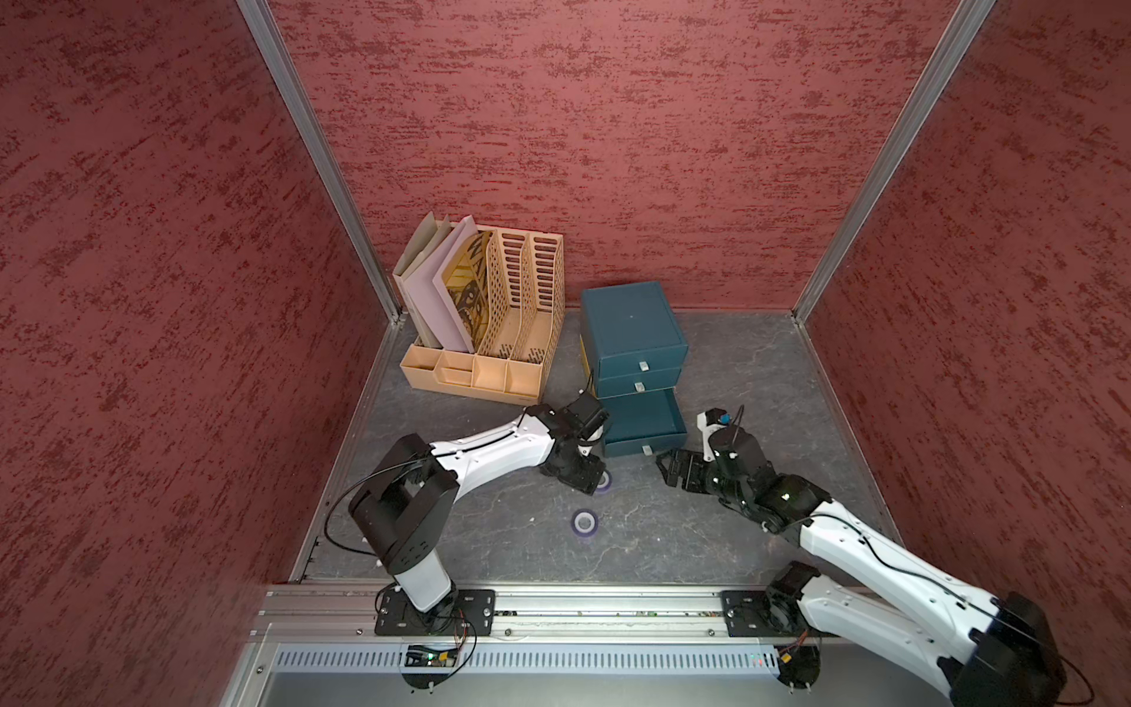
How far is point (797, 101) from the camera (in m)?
0.833
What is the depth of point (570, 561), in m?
0.816
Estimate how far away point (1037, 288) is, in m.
0.629
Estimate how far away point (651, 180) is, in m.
0.960
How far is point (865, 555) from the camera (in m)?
0.496
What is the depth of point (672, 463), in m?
0.733
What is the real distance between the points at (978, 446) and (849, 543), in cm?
41.7
